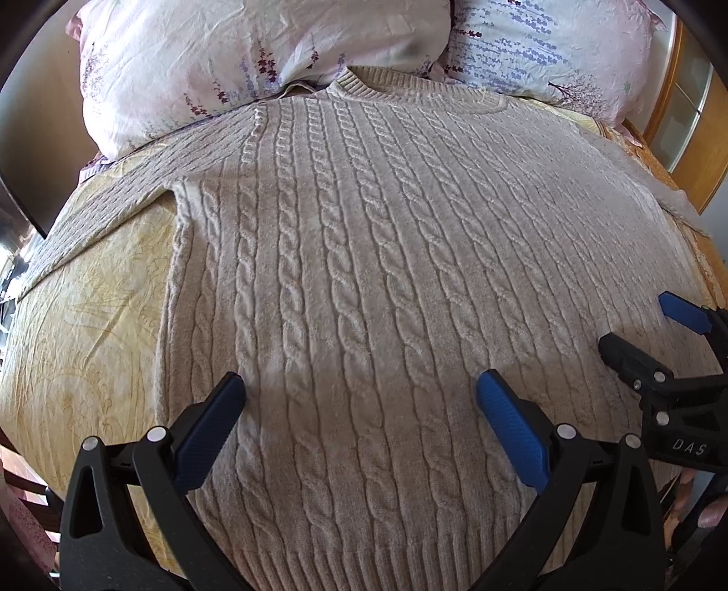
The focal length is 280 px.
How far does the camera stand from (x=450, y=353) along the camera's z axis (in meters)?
0.115

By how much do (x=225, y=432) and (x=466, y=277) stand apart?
0.127 m

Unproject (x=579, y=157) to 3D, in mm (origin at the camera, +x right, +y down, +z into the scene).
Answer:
(245, -158, 214)

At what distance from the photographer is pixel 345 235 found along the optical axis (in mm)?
149

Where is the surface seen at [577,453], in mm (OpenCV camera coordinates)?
(58, 42, 50)

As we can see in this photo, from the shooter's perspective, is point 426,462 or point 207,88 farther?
point 207,88

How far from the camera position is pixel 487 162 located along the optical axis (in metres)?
0.191

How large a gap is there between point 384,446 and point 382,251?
9.3cm

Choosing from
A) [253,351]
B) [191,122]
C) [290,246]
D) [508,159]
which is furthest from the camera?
[191,122]

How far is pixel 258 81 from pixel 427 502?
39.7 centimetres

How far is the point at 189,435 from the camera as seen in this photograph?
0.208 feet

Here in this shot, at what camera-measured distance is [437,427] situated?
100 mm

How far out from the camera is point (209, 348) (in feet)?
0.377

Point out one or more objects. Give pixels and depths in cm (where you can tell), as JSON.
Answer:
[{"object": "sweater", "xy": [364, 273], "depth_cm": 13.5}, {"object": "bed", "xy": [81, 328]}, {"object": "pillows", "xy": [236, 59]}]

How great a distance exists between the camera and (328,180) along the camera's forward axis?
0.175 meters

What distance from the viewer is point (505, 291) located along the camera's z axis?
12.9cm

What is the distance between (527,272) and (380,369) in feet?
0.319

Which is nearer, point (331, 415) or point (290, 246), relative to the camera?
point (331, 415)
